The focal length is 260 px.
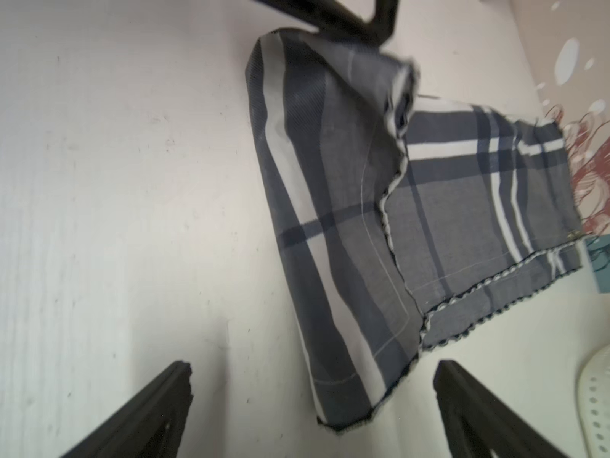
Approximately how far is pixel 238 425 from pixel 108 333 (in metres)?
0.08

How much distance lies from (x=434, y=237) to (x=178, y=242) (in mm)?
200

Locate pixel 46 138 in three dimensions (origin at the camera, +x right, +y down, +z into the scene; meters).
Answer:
(-0.120, -0.039, 0.121)

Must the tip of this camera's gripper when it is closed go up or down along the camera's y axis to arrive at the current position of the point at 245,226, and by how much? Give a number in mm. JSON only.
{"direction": "up", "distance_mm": 51}

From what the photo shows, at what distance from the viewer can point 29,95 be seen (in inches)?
4.75

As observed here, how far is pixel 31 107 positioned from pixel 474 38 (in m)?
0.48

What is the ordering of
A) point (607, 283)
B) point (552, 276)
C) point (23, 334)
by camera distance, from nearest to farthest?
point (23, 334) < point (552, 276) < point (607, 283)

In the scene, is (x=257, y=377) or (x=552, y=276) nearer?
(x=257, y=377)

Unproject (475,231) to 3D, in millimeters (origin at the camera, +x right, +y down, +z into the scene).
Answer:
(170, 2, 253)

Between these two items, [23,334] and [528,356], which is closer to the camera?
[23,334]

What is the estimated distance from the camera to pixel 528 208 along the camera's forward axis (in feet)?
1.03

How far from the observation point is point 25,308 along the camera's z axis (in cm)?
10.9

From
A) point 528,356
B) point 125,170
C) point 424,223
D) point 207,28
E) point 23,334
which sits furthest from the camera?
point 528,356

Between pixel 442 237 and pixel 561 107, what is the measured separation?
0.48 metres

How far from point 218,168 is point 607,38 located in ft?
2.19

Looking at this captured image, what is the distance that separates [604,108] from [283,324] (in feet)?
2.06

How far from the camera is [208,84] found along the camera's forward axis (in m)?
0.16

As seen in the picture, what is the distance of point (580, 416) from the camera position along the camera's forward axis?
30.8 cm

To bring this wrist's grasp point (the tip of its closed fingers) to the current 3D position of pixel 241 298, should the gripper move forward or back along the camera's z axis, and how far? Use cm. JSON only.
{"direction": "forward", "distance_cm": 5.2}

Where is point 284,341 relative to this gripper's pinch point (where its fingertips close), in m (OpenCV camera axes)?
(-0.014, 0.013, 0.060)

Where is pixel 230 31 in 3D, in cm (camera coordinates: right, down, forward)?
(-5.0, -12.4, 17.3)

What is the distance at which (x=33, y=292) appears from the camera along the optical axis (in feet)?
0.36

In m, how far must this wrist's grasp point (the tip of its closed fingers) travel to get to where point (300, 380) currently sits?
0.07

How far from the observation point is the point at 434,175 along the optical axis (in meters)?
0.24

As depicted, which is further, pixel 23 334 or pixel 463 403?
pixel 23 334

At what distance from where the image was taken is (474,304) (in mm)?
240

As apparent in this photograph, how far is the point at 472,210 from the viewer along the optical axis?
0.26 meters
